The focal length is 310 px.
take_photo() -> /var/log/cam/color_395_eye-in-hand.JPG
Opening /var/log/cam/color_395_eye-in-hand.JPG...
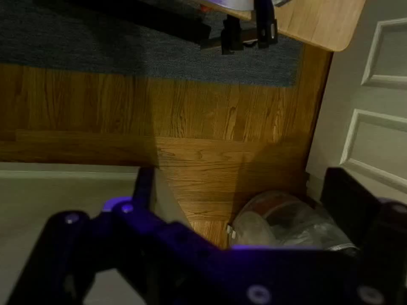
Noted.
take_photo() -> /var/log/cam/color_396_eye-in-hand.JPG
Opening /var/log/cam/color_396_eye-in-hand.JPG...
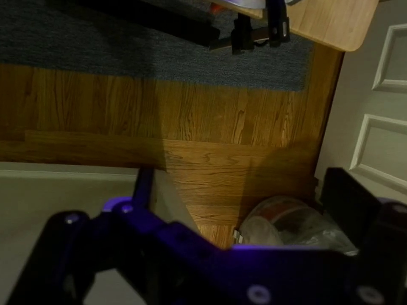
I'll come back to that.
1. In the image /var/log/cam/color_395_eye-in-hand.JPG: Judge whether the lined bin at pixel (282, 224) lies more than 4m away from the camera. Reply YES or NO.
NO
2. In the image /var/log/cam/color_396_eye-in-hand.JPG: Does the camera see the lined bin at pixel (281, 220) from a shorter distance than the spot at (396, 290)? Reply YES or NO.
NO
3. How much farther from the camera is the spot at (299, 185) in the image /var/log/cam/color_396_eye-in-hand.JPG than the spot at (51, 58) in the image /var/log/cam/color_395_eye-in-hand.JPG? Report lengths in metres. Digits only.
0.55
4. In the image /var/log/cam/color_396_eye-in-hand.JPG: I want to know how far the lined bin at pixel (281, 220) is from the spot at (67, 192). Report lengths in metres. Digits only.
0.93
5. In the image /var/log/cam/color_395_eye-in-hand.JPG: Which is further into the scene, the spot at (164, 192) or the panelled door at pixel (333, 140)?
panelled door at pixel (333, 140)
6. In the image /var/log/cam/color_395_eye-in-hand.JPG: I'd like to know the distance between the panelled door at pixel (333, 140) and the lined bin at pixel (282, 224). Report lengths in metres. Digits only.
0.48
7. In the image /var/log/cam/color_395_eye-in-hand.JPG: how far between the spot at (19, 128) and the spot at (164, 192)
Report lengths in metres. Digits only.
0.62
